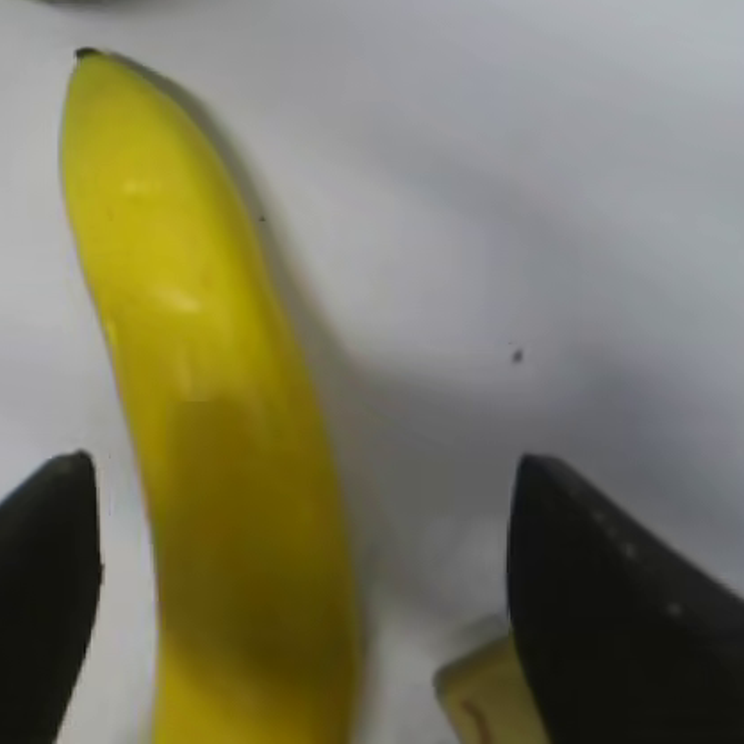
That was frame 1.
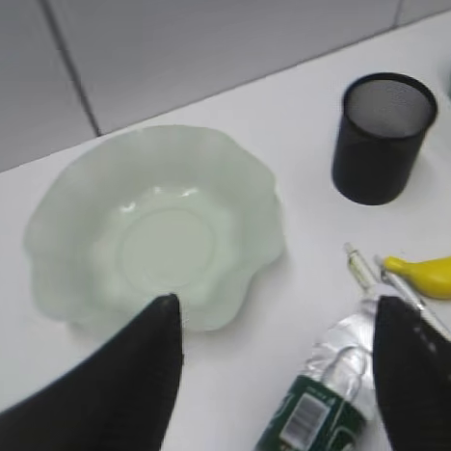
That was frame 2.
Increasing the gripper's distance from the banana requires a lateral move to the left.
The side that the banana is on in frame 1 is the left.
